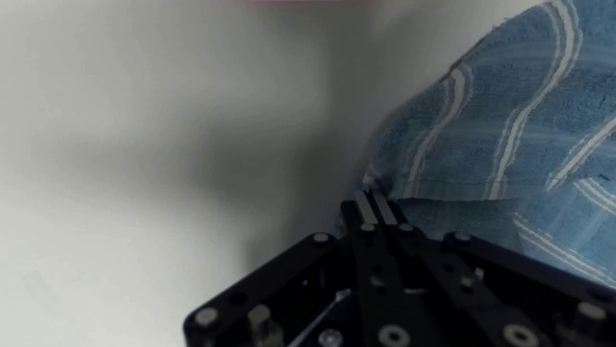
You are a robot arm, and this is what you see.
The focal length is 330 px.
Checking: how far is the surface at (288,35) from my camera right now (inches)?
6.1 in.
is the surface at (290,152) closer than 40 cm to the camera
Yes.
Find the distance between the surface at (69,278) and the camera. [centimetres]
15.2 cm.
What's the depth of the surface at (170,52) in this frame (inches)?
5.5 in.
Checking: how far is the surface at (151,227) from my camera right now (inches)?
6.2 in.
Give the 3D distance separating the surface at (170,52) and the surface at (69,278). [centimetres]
11.3 cm.
